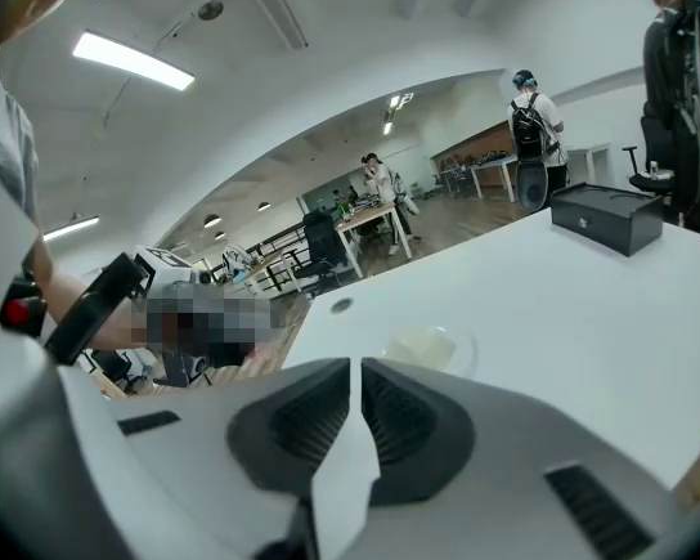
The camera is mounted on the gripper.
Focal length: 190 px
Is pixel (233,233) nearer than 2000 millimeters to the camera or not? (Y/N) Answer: N
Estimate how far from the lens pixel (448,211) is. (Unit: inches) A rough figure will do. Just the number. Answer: 138
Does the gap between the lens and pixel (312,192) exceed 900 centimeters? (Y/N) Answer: N
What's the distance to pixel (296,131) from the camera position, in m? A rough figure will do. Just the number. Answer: 2.00
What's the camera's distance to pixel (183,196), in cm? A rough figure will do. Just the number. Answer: 231
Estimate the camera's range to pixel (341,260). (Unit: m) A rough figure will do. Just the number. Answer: 2.40
